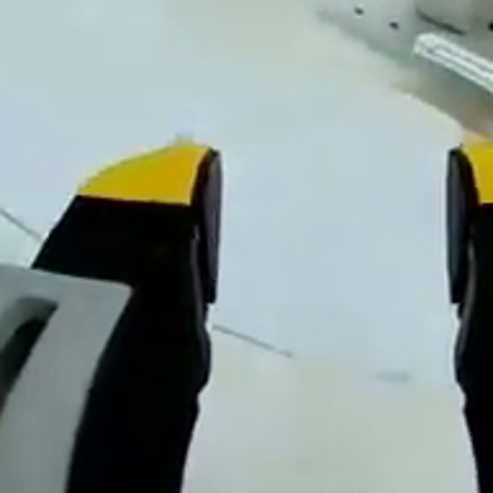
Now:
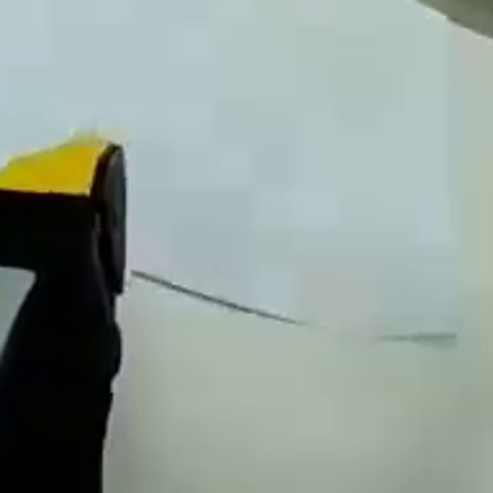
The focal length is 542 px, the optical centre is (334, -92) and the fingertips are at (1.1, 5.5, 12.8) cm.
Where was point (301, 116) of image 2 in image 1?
[325, 208]
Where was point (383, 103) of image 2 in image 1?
[394, 202]
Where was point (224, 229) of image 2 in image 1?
[255, 295]
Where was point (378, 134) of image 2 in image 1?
[387, 227]
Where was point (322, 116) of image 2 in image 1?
[342, 209]
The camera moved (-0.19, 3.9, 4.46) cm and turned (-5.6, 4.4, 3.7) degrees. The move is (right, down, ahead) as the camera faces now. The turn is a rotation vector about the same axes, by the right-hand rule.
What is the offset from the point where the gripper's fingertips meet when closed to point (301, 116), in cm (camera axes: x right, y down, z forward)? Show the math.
Same point in image 1: (325, 208)
Lens distortion: too large to triangulate
Depth by eye ≈ 19.5 cm
Right of the camera ≈ -1.2 cm
Down from the camera ≈ 7.9 cm
From the fingertips = (right, down, depth) - fingertips = (-1.2, 7.9, 19.5) - (1.1, 5.5, 12.8) = (-2.3, 2.4, 6.7) cm
Is that point where the fingertips would close? no
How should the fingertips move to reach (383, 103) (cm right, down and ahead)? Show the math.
Same point in image 1: (394, 202)
Lens distortion: too large to triangulate
Depth by eye ≈ 20.8 cm
Right of the camera ≈ 2.0 cm
Down from the camera ≈ 7.9 cm
From the fingertips = (right, down, depth) - fingertips = (2.0, 7.9, 20.8) - (1.1, 5.5, 12.8) = (0.9, 2.4, 8.0) cm
Is that point where the fingertips would close? no
